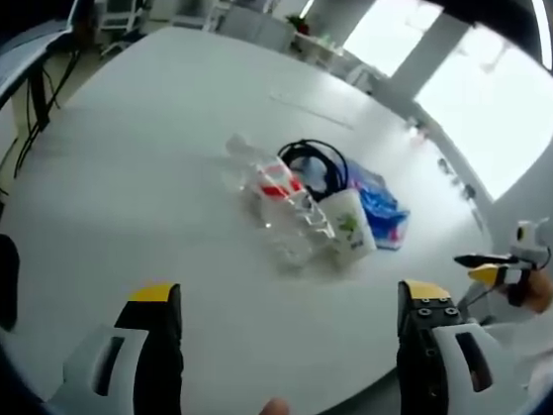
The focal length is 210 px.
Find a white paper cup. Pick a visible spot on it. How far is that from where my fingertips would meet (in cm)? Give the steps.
Where the fingertips would meet: pixel (279, 277), depth ≈ 12.4 cm
White paper cup: pixel (354, 242), depth ≈ 22.7 cm
Ahead = object depth - fingertip depth = 22.7 - 12.4 = 10.3 cm
Right of the fingertips ≈ 8.3 cm
Down from the fingertips ≈ 0.2 cm
Total distance = √(ahead² + right² + down²) = √(10.3² + 8.3² + 0.2²) = 13.2 cm
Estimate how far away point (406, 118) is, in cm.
241.3
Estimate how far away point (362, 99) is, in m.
0.97
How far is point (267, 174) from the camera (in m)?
0.22
